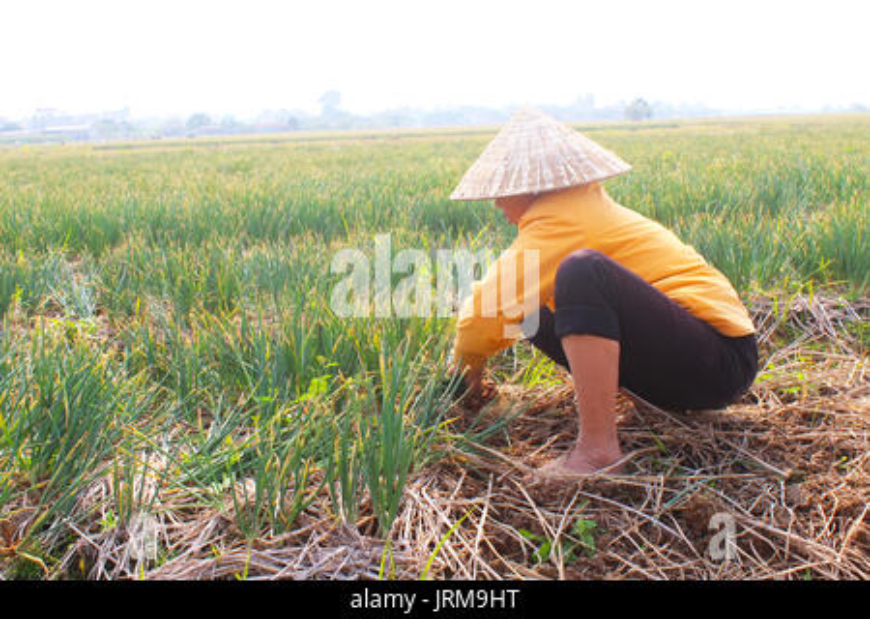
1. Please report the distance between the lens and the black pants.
183 cm.
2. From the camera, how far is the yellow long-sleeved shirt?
191 cm.
